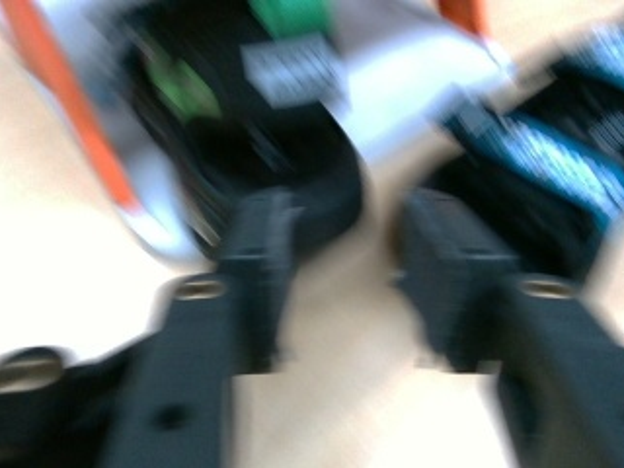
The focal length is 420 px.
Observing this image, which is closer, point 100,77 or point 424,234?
point 424,234

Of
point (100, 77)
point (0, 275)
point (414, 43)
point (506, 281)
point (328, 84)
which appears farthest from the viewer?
point (414, 43)

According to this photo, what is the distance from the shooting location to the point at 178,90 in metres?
0.137

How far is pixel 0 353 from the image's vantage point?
0.147m

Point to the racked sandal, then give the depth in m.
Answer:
[295, 147], 0.145 m

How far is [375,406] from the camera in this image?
146 mm

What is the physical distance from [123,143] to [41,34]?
0.059m

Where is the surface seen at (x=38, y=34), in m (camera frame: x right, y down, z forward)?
(-0.093, -0.068, 0.143)

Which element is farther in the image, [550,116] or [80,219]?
[80,219]

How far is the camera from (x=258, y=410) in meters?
0.143

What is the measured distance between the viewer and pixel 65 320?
155 mm

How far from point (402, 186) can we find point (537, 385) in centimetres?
15.3

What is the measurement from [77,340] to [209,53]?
4.34 inches

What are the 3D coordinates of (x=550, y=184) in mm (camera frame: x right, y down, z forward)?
(80, -17, 139)

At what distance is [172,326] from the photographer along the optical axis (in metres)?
0.066

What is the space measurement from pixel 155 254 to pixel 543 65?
0.171m

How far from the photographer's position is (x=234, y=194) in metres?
0.131

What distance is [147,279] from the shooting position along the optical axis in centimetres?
16.7
